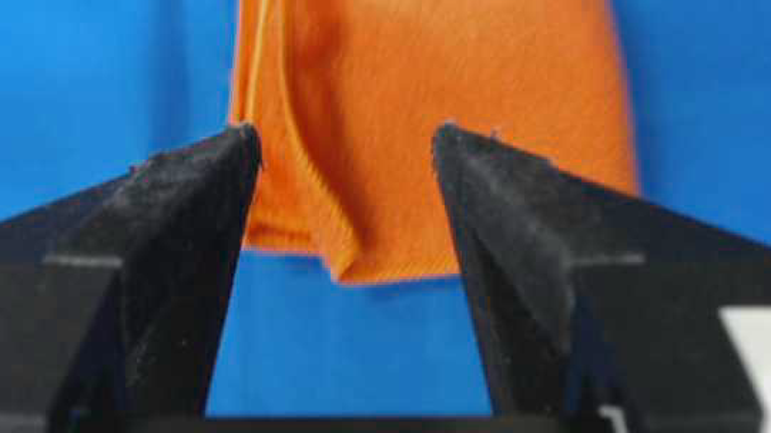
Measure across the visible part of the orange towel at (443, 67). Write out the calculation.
True size ≈ 14.3 cm
Edges: (231, 108), (613, 35)
Size in the image = √((613 − 231)² + (108 − 35)²) = 389 px
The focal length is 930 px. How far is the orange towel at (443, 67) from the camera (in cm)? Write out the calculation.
Distance = focal length × true size ÷ size in the image = 930 × 14.3 ÷ 389 = 34.2 cm
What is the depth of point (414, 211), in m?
0.323
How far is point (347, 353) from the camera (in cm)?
30.9
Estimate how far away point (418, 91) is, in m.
0.338
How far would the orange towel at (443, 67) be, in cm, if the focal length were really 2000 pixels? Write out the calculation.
Distance = focal length × true size ÷ size in the image = 2000 × 14.3 ÷ 389 = 73.5 cm
